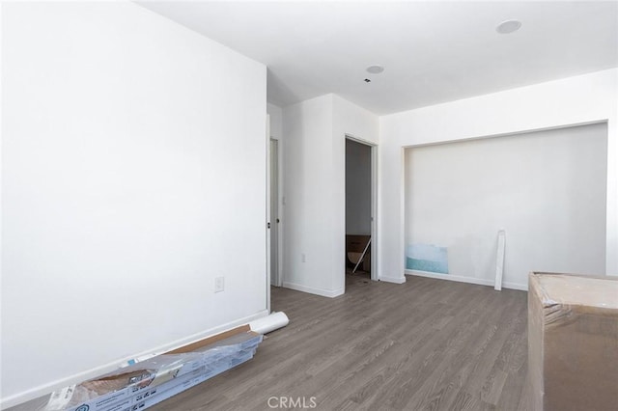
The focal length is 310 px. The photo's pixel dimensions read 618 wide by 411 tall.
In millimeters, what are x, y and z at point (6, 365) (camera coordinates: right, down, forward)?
(-1680, 887, 1741)

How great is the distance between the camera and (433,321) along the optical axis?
10.3 feet

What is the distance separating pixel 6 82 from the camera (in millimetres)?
1740

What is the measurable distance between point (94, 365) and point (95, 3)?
2385 millimetres

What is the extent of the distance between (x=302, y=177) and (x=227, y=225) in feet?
5.56

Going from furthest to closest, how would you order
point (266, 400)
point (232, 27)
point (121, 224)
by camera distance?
point (232, 27) > point (121, 224) > point (266, 400)

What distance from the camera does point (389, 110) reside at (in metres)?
4.71

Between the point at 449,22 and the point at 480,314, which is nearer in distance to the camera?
the point at 449,22

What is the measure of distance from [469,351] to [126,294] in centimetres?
263

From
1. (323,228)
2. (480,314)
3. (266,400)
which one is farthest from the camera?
(323,228)

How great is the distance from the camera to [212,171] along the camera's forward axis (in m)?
2.74

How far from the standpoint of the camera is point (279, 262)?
4559mm

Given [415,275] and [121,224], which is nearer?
[121,224]

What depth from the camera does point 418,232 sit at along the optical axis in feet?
17.2

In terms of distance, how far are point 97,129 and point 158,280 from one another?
114cm

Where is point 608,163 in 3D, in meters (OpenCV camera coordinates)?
(3.06, -0.43, 3.21)

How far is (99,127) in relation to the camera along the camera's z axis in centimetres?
209

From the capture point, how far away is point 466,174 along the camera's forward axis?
479 centimetres

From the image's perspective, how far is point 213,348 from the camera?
2172 millimetres

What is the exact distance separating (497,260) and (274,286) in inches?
125

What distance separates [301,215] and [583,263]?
140 inches

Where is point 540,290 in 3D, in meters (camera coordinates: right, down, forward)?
(0.57, 0.21, 0.77)

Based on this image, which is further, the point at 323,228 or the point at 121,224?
the point at 323,228
